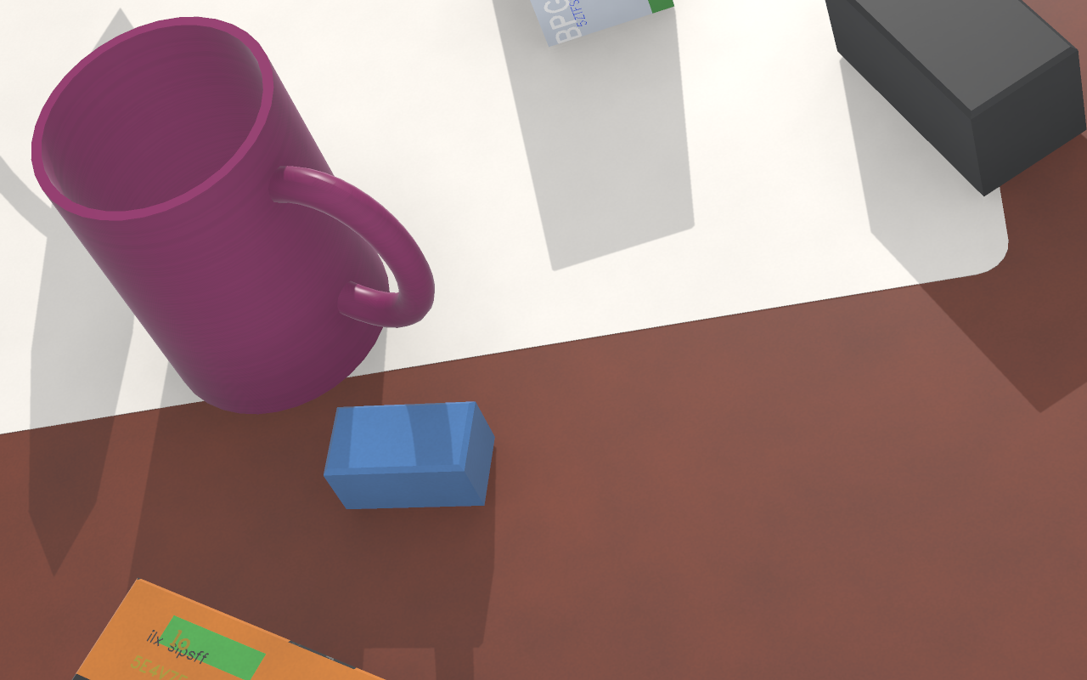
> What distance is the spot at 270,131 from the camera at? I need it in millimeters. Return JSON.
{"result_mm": 573}
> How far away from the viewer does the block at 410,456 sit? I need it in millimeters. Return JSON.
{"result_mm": 590}
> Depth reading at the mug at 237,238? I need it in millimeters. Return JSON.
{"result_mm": 579}
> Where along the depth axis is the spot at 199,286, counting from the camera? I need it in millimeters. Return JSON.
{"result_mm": 588}
